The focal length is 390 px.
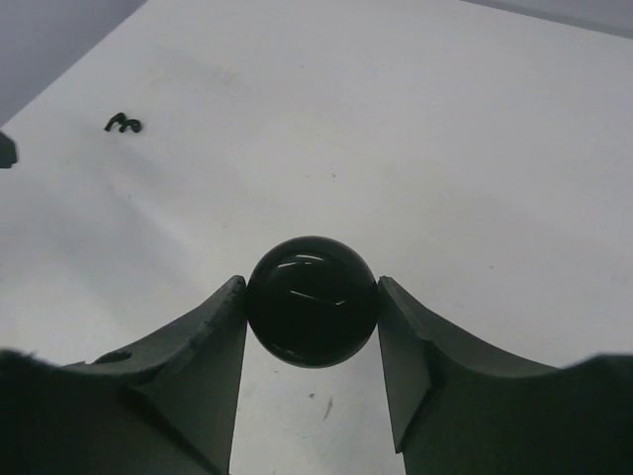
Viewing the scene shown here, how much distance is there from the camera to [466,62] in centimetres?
42.1

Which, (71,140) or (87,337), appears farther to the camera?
(71,140)

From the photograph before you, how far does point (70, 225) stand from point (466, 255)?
42.5 centimetres

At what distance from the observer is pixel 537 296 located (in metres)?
0.298

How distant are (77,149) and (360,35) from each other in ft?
1.279

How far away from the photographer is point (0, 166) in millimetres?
214

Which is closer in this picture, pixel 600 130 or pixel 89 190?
pixel 600 130

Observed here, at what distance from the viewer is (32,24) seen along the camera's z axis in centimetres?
58.8

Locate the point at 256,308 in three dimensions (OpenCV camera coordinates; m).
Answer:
(-0.021, 0.024, 0.134)

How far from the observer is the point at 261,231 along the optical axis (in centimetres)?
37.8

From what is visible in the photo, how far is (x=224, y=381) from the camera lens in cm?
10.6

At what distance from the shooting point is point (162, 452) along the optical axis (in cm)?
6.9

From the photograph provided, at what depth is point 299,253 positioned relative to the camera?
13.4 centimetres

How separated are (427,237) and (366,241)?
0.054 m

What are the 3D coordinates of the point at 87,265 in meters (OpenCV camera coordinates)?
(-0.244, 0.027, 0.405)

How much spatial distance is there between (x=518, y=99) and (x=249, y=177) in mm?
287

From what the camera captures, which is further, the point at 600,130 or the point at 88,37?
the point at 88,37
